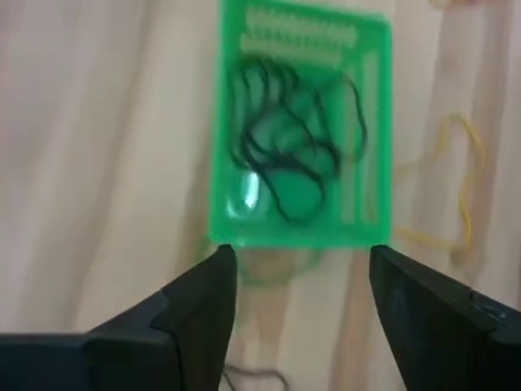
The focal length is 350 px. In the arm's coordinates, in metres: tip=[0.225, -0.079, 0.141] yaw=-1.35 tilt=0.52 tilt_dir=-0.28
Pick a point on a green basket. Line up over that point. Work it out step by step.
Green basket: pixel (331, 41)
Going straight down, the gripper lands at: (248, 249)
Gap right in the picture ≈ 0.061 m
Gap up in the picture ≈ 0.143 m
Picture right, in the arm's axes = (cos(yaw), sin(yaw)) = (cos(-1.35), sin(-1.35)) = (0.219, -0.976)
Picture up, in the arm's axes = (-sin(yaw), cos(yaw)) = (0.976, 0.219)
Move = gap right * picture right + gap up * picture up = 0.061 * (0.219, -0.976) + 0.143 * (0.976, 0.219) = (0.153, -0.028) m
New position = tip + move = (0.225, -0.079) + (0.153, -0.028) = (0.378, -0.107) m
Distance to move = sqrt(0.153^2 + (-0.028)^2) = 0.156 m
Lined up before the move (within 0.02 m)? 0.156 >= 0.02, so no
